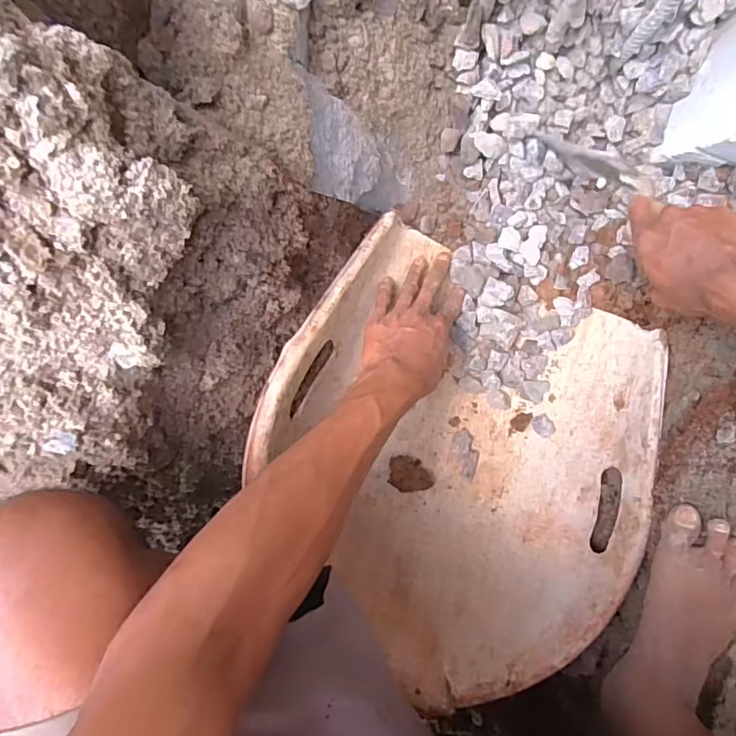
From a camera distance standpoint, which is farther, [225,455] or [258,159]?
[225,455]

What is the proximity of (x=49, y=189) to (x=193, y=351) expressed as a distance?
6.19 inches

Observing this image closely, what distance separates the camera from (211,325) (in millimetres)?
435

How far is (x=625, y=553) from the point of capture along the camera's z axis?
0.458 m

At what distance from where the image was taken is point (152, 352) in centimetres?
37.8

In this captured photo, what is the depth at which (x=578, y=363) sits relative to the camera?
55.6 cm

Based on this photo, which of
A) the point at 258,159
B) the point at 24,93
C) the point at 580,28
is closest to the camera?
the point at 24,93

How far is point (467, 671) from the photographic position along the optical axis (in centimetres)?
49.2

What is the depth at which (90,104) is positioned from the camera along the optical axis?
0.294 m

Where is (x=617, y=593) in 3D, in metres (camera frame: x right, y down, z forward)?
(0.232, 0.206, 0.451)

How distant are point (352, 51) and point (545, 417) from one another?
412 mm

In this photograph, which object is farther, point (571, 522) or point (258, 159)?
point (571, 522)

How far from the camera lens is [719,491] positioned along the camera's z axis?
40.4cm

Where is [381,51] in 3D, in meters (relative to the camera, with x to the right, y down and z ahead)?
(0.019, -0.294, 0.487)

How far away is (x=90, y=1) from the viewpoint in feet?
1.207

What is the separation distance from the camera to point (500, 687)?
467 mm

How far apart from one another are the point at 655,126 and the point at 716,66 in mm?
83

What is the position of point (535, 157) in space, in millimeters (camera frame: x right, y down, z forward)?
(183, -226, 531)

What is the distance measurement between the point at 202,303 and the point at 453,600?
389 mm

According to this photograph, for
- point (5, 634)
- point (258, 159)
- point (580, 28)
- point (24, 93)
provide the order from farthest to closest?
1. point (580, 28)
2. point (258, 159)
3. point (5, 634)
4. point (24, 93)

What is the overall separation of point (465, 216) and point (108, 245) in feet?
1.236

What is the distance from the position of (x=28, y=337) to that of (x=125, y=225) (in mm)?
93

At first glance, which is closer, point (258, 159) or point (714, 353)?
point (258, 159)
